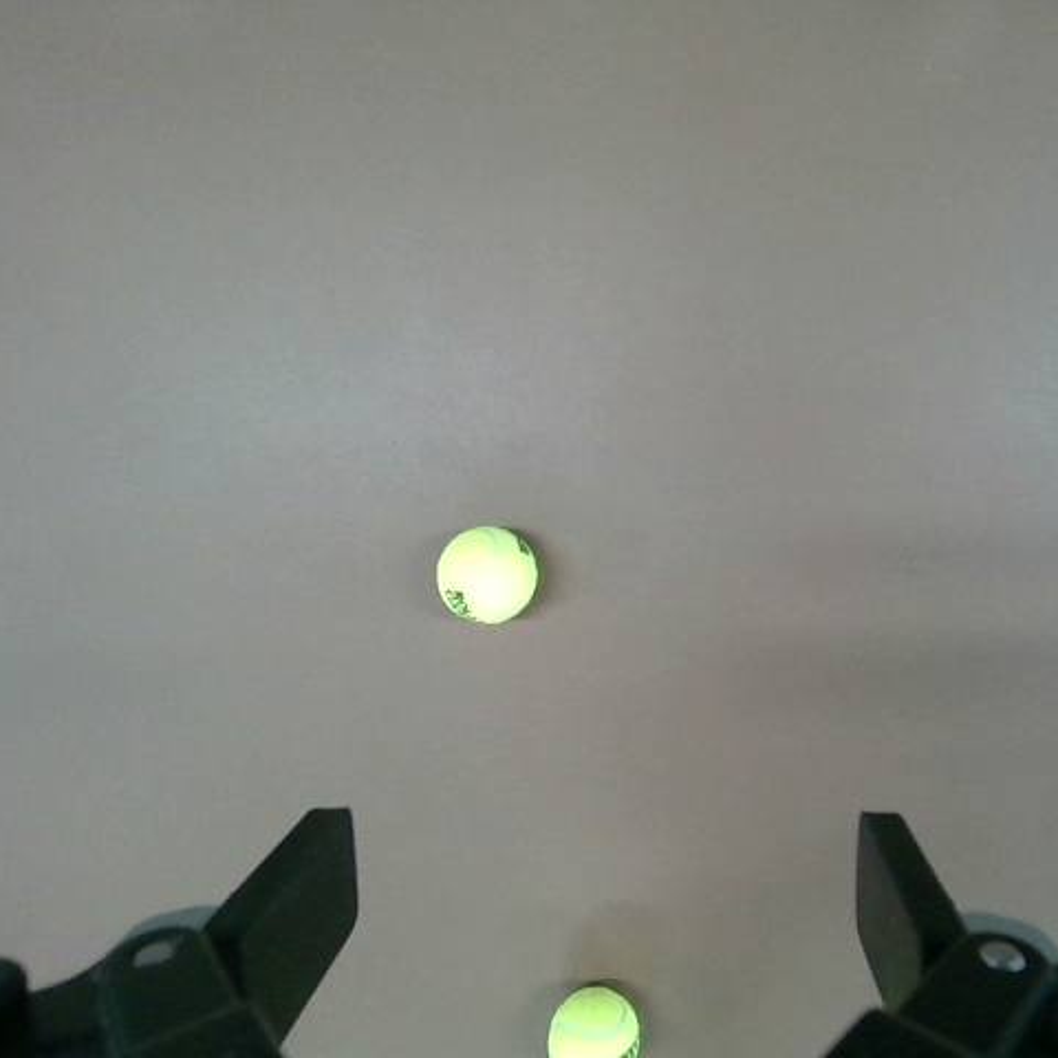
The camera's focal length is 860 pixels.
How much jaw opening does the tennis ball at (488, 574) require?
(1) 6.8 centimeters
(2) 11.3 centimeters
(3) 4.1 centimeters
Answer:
(1)
